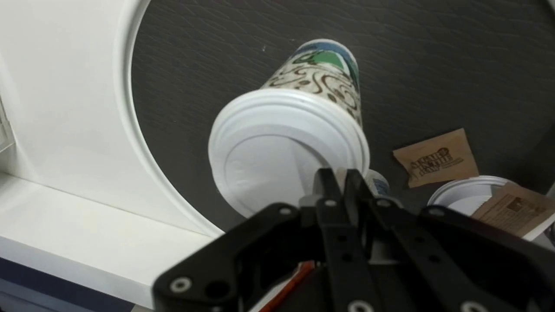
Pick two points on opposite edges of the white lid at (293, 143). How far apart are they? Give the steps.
Actual span ~ 8.5 cm
Edges: (210, 163), (360, 128)
Apparent span = sqrt((360 - 210)**2 + (163 - 128)**2) = 154 px
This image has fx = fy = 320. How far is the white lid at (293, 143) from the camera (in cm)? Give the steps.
Distance = focal length * actual span / apparent span = 320 * 8.5 / 154 = 17.7 cm
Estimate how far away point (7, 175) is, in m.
0.548
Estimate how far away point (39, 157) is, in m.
0.493
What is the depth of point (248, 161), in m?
0.174
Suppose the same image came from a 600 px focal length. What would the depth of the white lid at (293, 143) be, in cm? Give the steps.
Distance = focal length * actual span / apparent span = 600 * 8.5 / 154 = 33.1 cm
